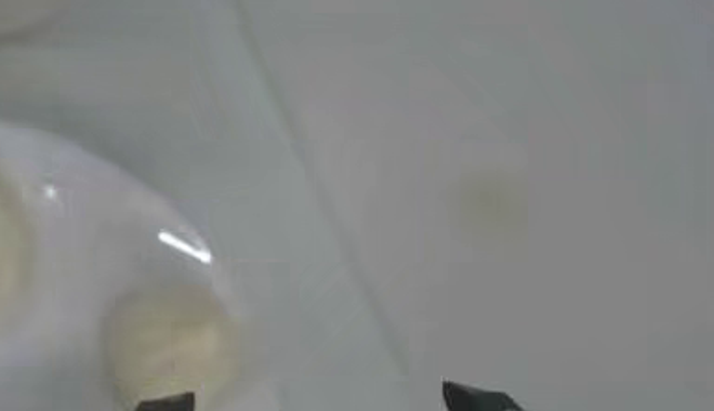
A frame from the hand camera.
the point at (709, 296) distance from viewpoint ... 44 cm
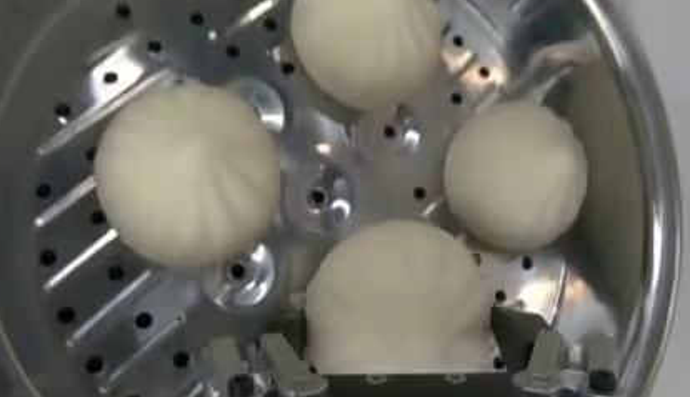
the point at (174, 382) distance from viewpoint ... 24 cm
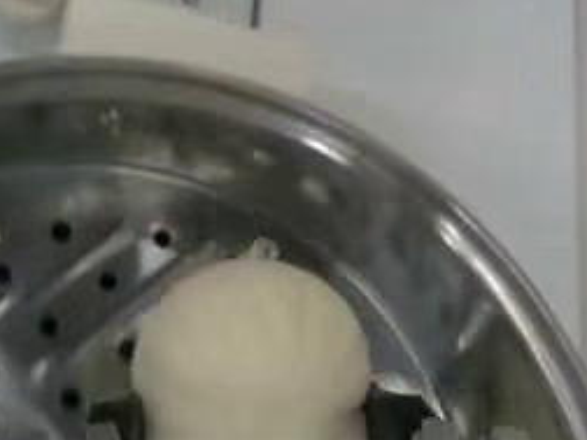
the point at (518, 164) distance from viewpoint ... 53 cm
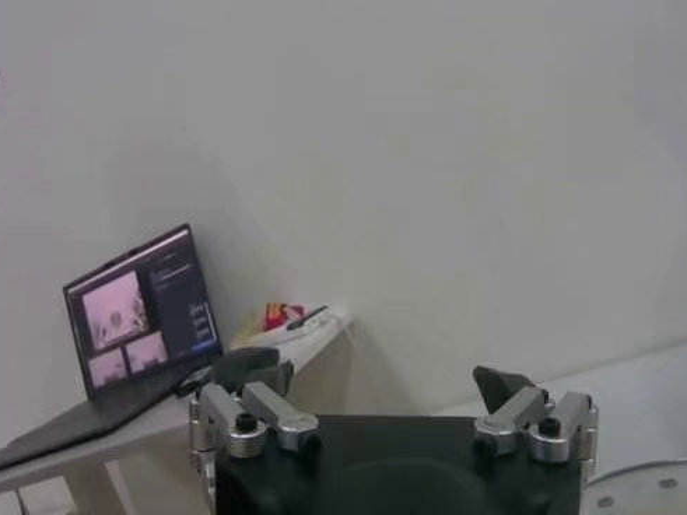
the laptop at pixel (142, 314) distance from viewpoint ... 88 cm
